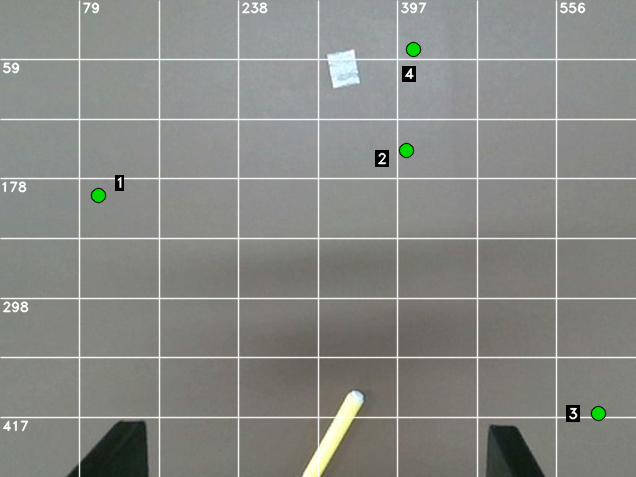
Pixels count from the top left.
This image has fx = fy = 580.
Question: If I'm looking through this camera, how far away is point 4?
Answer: 19.2 inches

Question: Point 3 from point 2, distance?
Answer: 12.1 inches

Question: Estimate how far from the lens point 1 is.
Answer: 20.9 inches

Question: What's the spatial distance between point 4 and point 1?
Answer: 12.2 inches

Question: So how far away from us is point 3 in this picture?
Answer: 20.8 inches

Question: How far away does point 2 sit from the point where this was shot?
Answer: 19.8 inches

